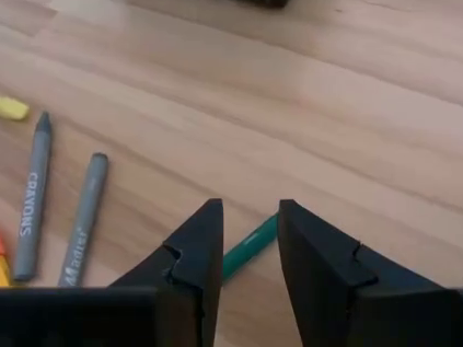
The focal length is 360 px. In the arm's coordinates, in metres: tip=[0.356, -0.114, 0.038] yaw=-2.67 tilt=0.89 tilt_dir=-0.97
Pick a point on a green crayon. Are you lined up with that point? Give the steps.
Green crayon: at (249, 245)
Where the gripper would land, going straight down: (263, 248)
Error right in the picture ≈ -0.006 m
Error up in the picture ≈ 0.001 m
Picture right, in the arm's axes = (cos(yaw), sin(yaw)) = (cos(-2.67), sin(-2.67)) = (-0.891, -0.454)
Picture up, in the arm's axes = (-sin(yaw), cos(yaw)) = (0.454, -0.891)
Move = error right · picture right + error up · picture up = -0.006 · (-0.891, -0.454) + 0.001 · (0.454, -0.891) = (0.006, 0.002) m
Goal = tip + move = (0.356, -0.114) + (0.006, 0.002) = (0.362, -0.112) m
Distance to move = √(0.006² + 0.002²) = 0.006 m
Lined up (within 0.02 m)? 0.006 < 0.02, so yes
